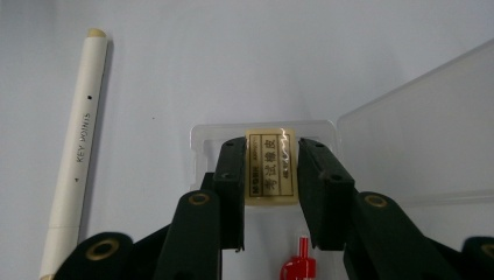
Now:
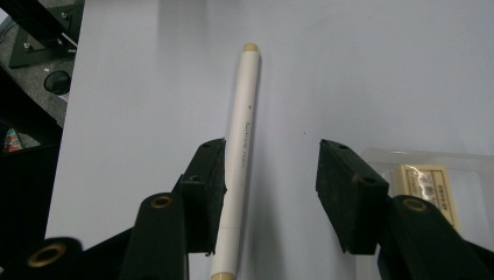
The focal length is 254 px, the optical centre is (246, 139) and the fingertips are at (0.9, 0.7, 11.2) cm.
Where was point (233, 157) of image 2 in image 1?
[67, 152]
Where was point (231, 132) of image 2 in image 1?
[68, 126]
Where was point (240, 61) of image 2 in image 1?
[82, 48]
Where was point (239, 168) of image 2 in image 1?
[72, 163]
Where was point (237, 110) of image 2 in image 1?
[75, 101]
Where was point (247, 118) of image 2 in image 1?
[85, 109]
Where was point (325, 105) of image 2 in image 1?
[177, 87]
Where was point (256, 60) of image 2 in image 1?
[102, 45]
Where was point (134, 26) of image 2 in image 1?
out of view
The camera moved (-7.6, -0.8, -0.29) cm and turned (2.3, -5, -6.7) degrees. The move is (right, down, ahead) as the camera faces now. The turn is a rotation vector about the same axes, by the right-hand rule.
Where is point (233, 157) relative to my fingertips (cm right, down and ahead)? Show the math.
Same point in image 1: (67, 152)
Lens distortion: small
Without the rotation = (67, 152) rotated by (-2.3, 5, 6.7) degrees = (97, 143)
Shift in x = 97 - 233 = -136 px
Pixels from centre = 97 - 246 = -149 px
Depth = (focal length * move right - pixels from centre * move ahead) / shift = (254 * (-7.6) - (-149) * (-0.29)) / (-136) = (-1930.4 - 43.21) / (-136) = -1973.61 / (-136) = 14.5 cm
Right of the camera = (x - centre x) * depth / focal length = (233 - 246) * 14.5 / 254 = -0.7 cm
Down from the camera = (y - centre y) * depth / focal length = (157 - 139) * 14.5 / 254 = 1.0 cm
Offset = (right, down, depth) - fingertips = (-0.7, 1.0, 14.5) - (0.9, 0.7, 11.2) = (-1.6, 0.3, 3.3) cm
Is that point where the fingertips would close? no
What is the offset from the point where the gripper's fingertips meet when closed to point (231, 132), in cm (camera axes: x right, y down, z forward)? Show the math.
Same point in image 1: (68, 126)
Lens distortion: small
Without the rotation = (68, 126) rotated by (-2.3, 5, 6.7) degrees = (102, 118)
Shift in x = 102 - 231 = -129 px
Pixels from centre = 102 - 246 = -144 px
Depth = (focal length * move right - pixels from centre * move ahead) / shift = (254 * (-7.6) - (-144) * (-0.29)) / (-129) = (-1930.4 - 41.76) / (-129) = -1972.16 / (-129) = 15.3 cm
Right of the camera = (x - centre x) * depth / focal length = (231 - 246) * 15.3 / 254 = -0.9 cm
Down from the camera = (y - centre y) * depth / focal length = (132 - 139) * 15.3 / 254 = -0.4 cm
Offset = (right, down, depth) - fingertips = (-0.9, -0.4, 15.3) - (0.9, 0.7, 11.2) = (-1.8, -1.1, 4.1) cm
Is that point where the fingertips would close? no
